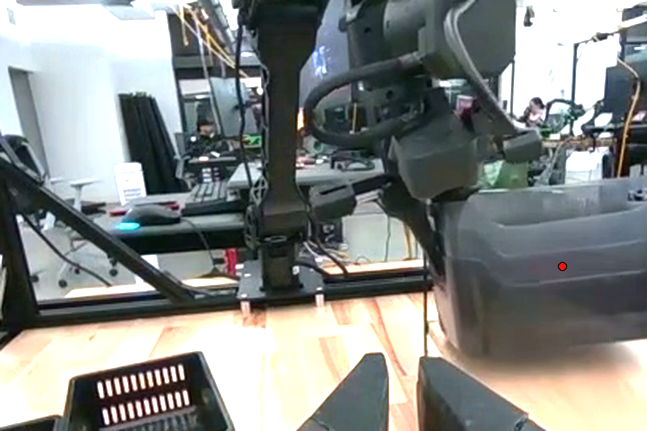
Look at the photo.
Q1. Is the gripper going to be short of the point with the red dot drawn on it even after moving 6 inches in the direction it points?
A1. yes

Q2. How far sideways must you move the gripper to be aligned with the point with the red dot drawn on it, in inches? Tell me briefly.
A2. Just about 6.3 inches right.

